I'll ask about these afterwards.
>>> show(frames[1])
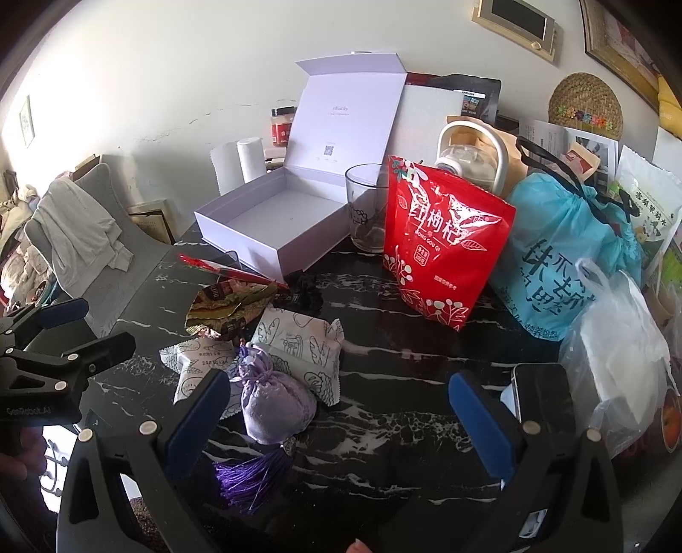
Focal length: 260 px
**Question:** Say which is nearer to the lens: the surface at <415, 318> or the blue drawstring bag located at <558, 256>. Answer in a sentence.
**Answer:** Measured from the camera, the closer of the surface at <415, 318> and the blue drawstring bag located at <558, 256> is the blue drawstring bag located at <558, 256>.

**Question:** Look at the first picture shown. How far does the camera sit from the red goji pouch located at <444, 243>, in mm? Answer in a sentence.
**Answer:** The distance from the camera to the red goji pouch located at <444, 243> is 237 mm.

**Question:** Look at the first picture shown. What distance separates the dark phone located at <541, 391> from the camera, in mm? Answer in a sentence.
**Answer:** The camera sees the dark phone located at <541, 391> at a depth of 182 mm.

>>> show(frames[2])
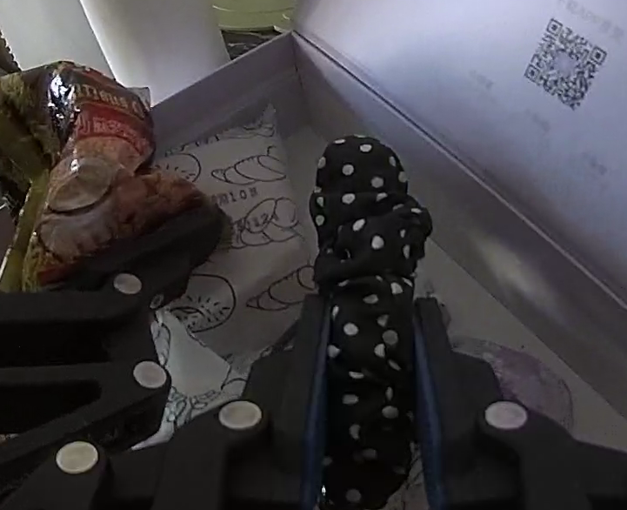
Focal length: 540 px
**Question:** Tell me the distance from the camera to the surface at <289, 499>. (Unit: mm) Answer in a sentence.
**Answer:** The camera is separated from the surface at <289, 499> by 70 mm.

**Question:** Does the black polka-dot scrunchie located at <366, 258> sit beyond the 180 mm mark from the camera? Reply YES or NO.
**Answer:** NO.

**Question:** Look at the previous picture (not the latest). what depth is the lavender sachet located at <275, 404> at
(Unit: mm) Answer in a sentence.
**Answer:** Looking through the camera, the lavender sachet located at <275, 404> is about 191 mm away.

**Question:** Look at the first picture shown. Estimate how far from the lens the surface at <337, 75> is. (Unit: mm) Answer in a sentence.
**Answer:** The distance from the camera to the surface at <337, 75> is 392 mm.

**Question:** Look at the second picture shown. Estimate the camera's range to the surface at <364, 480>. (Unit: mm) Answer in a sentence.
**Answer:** Along the camera's viewing axis, the surface at <364, 480> is 107 mm out.

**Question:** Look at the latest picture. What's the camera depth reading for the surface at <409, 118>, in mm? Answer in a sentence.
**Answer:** Seen from the camera, the surface at <409, 118> lies at a depth of 176 mm.

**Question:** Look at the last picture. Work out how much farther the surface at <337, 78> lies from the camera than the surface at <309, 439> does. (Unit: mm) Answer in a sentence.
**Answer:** How much farther the surface at <337, 78> is than the surface at <309, 439> from the camera: 119 mm.

